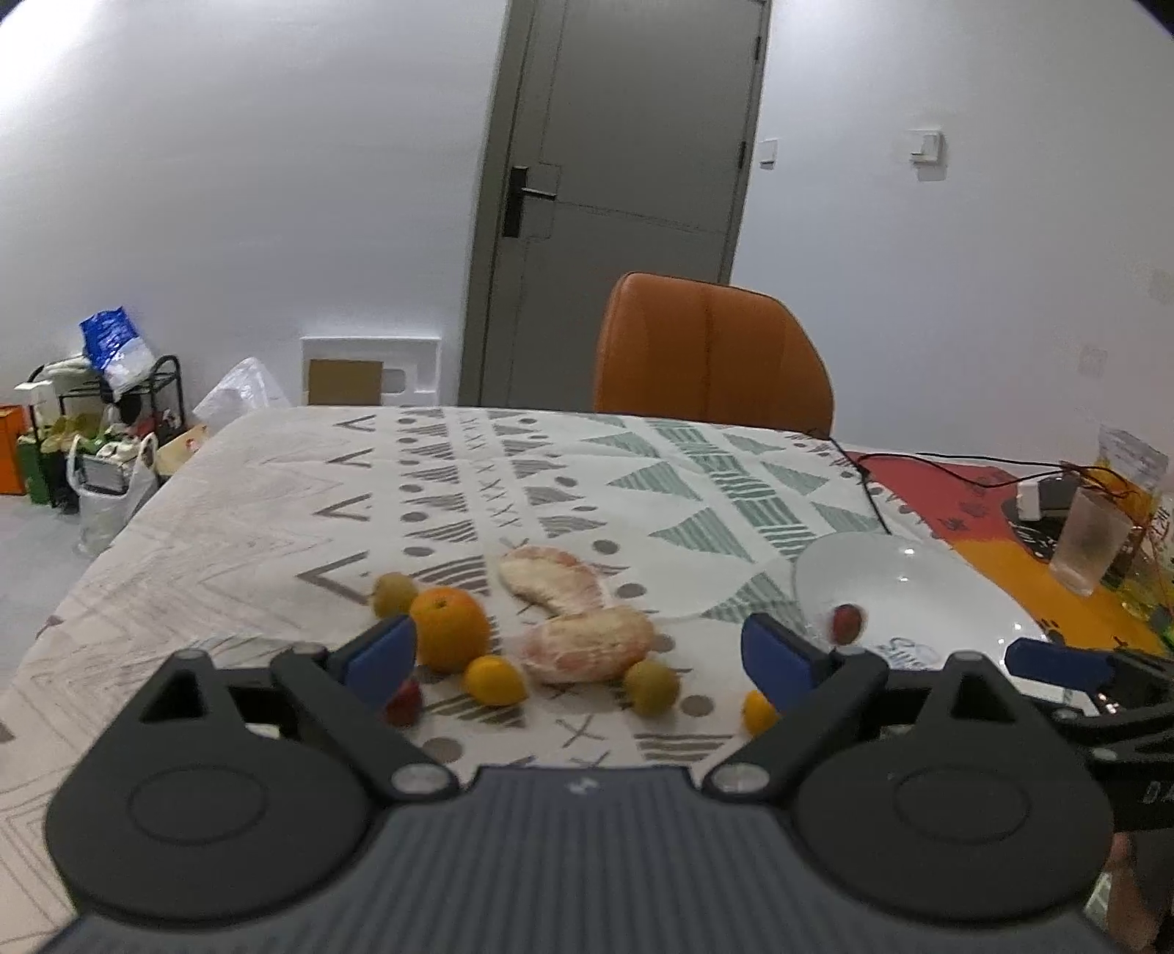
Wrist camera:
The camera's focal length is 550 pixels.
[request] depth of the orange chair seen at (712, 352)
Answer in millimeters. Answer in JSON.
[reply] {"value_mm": 900}
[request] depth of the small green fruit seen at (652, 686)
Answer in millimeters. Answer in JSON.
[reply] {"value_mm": 237}
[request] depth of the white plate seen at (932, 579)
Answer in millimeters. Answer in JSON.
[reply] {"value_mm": 338}
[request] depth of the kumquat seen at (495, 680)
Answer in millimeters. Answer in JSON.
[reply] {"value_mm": 227}
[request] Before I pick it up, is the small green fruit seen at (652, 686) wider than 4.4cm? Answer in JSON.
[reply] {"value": false}
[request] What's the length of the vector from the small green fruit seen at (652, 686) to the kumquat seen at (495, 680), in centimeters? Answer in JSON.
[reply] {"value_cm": 7.1}
